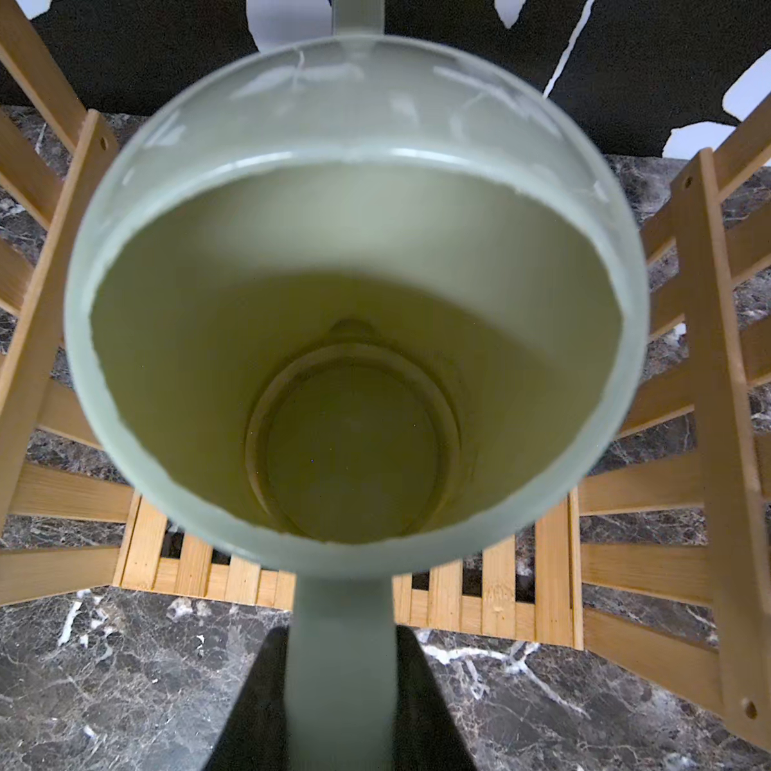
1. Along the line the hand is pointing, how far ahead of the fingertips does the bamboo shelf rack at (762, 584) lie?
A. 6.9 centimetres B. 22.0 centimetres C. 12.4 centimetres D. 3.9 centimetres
D
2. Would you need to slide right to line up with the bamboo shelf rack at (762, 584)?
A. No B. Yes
B
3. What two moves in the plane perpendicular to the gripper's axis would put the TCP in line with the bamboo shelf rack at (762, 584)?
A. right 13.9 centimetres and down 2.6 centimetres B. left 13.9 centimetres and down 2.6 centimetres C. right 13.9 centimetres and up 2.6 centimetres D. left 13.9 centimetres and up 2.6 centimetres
A
